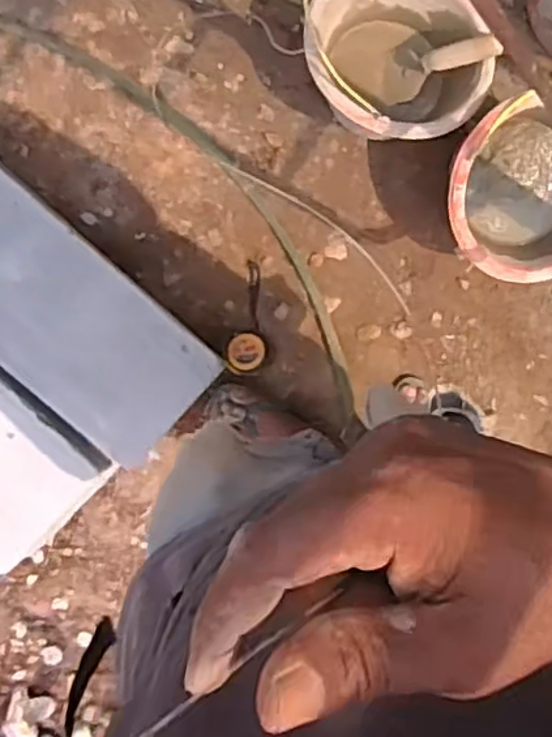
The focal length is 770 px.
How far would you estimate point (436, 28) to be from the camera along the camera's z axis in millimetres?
1273

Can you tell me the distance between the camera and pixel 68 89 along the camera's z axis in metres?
1.34

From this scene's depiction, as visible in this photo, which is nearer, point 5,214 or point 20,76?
point 5,214

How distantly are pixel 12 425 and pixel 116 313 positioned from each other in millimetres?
217

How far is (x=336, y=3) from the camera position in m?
1.24

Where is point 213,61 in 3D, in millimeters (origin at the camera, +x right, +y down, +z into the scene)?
(-109, -553, 1364)

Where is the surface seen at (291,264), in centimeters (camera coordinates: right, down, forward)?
(3.2, -18.9, 136.0)

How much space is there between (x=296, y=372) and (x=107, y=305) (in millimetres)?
372

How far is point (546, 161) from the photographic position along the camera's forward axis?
1.28 m

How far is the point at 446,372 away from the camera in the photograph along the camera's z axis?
1.39 metres

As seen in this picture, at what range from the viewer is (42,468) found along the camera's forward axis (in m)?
1.18

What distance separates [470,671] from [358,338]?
1.18 meters

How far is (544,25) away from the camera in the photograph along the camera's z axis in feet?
4.36

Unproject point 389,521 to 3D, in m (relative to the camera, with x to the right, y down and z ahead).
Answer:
(0.031, 0.040, 0.206)

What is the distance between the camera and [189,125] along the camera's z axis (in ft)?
4.39

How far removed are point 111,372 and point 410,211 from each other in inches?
23.86

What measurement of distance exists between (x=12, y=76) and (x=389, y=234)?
0.70 m

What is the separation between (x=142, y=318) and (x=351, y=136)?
1.776ft

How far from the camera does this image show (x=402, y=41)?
1.29 metres

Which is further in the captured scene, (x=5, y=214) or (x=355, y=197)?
(x=355, y=197)
